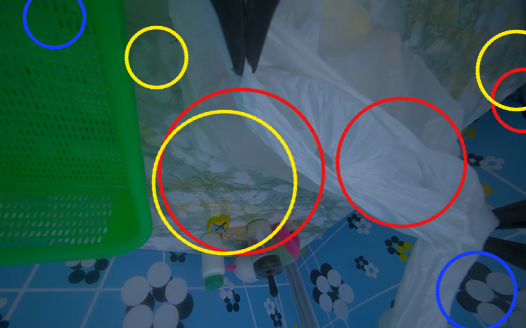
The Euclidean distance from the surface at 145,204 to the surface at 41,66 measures 16.4 centimetres.
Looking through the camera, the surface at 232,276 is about 56.0 centimetres away.
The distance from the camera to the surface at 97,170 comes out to 27.0 centimetres.
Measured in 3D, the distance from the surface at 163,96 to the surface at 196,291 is 46.4 centimetres.
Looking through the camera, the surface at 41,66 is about 18.3 centimetres away.
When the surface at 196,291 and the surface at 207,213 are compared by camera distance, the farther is the surface at 196,291.
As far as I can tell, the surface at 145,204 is 20.6 centimetres from the camera.
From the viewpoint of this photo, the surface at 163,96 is 22.7 centimetres away.
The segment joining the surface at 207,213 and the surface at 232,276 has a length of 27.1 centimetres.
